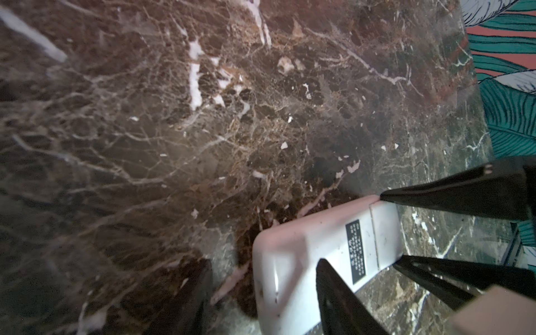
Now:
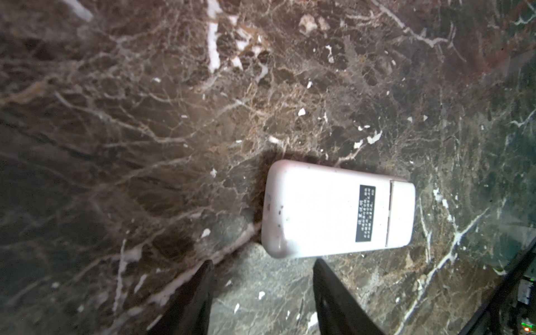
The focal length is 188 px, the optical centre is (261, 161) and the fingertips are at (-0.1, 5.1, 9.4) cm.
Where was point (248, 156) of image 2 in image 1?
[232, 193]
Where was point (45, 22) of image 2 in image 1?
[10, 62]
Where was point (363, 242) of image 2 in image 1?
[359, 281]
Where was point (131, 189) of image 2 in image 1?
[97, 240]
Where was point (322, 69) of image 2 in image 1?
[301, 105]
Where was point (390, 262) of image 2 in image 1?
[382, 294]
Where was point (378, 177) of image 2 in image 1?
[359, 204]
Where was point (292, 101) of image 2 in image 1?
[274, 135]
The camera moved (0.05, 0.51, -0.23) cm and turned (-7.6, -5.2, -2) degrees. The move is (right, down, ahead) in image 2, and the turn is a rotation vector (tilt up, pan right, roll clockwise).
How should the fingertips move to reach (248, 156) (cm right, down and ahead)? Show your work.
Match in image 1: (232, 193)
Lens distortion: small, but non-square pixels can throw off triangulation
Estimated depth ~ 11.5 cm
Right of the camera = (x - centre x) * depth / focal length = (248 - 261) * 11.5 / 188 = -0.8 cm
Down from the camera = (y - centre y) * depth / focal length = (156 - 161) * 11.5 / 188 = -0.3 cm
From the fingertips = (right, down, depth) - fingertips = (-0.8, -0.3, 11.5) - (-0.1, 5.1, 9.4) = (-0.7, -5.4, 2.1) cm
Between the fingers? no
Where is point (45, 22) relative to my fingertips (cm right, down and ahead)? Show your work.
Match in image 1: (10, 62)
Lens distortion: small, but non-square pixels can throw off triangulation
Estimated depth ~ 7.7 cm
Right of the camera ~ -8.9 cm
Down from the camera ~ -5.3 cm
From the fingertips = (right, down, depth) - fingertips = (-8.9, -5.3, 7.7) - (-0.1, 5.1, 9.4) = (-8.8, -10.4, -1.7) cm
Between the fingers? no
